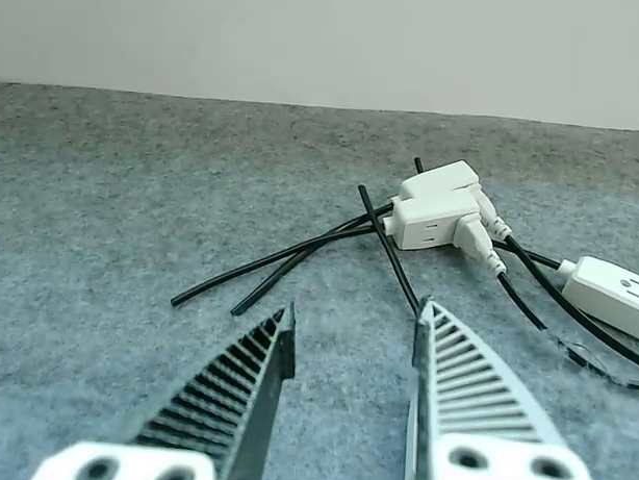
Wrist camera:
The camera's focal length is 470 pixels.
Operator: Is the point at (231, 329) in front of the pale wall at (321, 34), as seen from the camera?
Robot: Yes
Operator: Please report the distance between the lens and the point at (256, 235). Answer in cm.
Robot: 30.7 cm
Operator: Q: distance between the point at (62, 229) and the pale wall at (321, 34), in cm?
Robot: 26.7 cm
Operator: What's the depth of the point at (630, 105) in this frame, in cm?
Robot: 44.4 cm
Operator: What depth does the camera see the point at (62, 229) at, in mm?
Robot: 306 mm
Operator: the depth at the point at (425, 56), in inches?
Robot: 16.9 in
